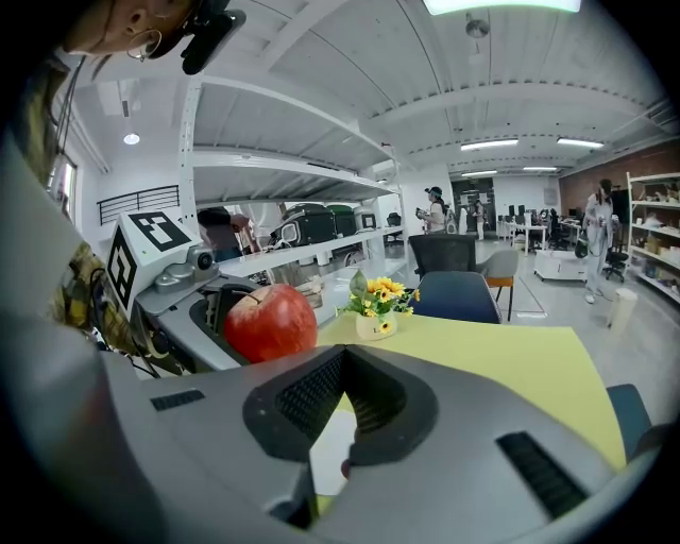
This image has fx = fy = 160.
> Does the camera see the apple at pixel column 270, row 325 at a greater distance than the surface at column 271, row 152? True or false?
false
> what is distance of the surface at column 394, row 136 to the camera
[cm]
about 277.8 cm
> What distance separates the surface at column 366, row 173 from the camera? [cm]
about 201.9 cm
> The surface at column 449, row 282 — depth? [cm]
about 68.5 cm
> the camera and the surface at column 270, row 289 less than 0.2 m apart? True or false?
true
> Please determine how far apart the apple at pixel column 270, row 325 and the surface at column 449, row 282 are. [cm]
about 80.5 cm
